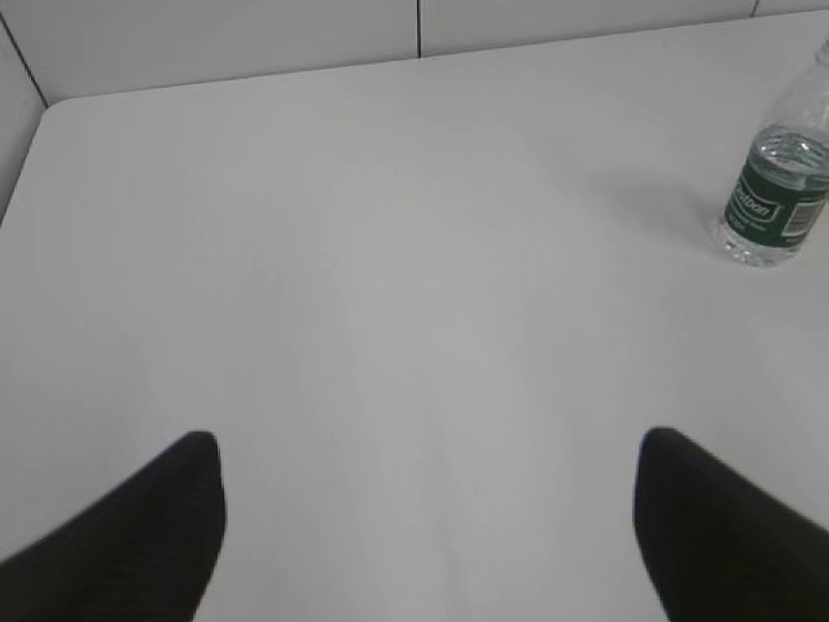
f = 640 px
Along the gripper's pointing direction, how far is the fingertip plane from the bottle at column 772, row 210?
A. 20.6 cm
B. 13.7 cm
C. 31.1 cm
C
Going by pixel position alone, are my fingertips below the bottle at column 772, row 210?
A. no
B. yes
B
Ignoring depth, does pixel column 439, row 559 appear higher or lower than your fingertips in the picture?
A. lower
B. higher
A
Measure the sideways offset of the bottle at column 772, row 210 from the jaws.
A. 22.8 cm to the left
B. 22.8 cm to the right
B
